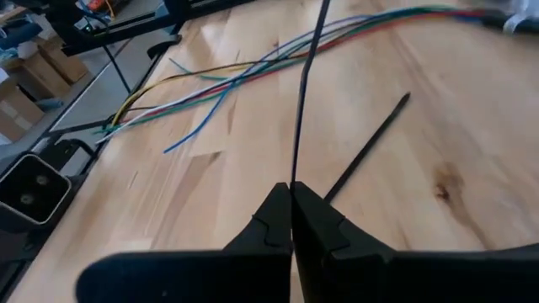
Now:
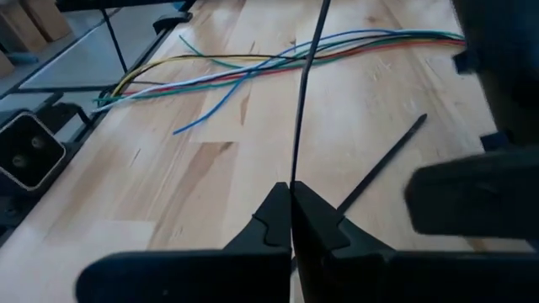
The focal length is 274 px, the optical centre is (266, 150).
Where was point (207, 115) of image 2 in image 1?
[196, 130]
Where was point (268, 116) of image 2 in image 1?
[253, 121]
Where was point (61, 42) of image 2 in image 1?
[81, 82]
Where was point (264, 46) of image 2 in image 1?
[248, 53]
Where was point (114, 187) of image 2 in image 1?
[116, 210]
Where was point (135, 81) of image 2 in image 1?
[131, 108]
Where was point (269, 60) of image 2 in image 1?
[252, 66]
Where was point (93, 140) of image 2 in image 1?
[97, 169]
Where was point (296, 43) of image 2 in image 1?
[279, 44]
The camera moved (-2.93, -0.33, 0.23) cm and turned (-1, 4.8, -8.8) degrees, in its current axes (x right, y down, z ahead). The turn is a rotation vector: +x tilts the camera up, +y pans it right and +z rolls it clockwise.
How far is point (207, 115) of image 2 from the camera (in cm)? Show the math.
Match in image 1: (196, 130)
Lens distortion: small
Without the rotation = (196, 130) rotated by (1, -4.8, 8.8) degrees = (175, 112)
Shift in x = 175 - 207 = -32 px
Pixels from centre = 175 - 266 = -91 px
Depth = (focal length * move right - pixels from centre * move ahead) / shift = (274 * (-2.93) - (-91) * 0.23) / (-32) = (-802.82 - (-20.93)) / (-32) = -781.89 / (-32) = 24.4 cm
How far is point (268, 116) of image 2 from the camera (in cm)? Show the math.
Match in image 1: (253, 121)
Lens distortion: small
Without the rotation = (253, 121) rotated by (1, -4.8, 8.8) degrees = (235, 113)
Shift in x = 235 - 268 = -33 px
Pixels from centre = 235 - 266 = -31 px
Depth = (focal length * move right - pixels from centre * move ahead) / shift = (274 * (-2.93) - (-31) * 0.23) / (-33) = (-802.82 - (-7.13)) / (-33) = -795.69 / (-33) = 24.1 cm
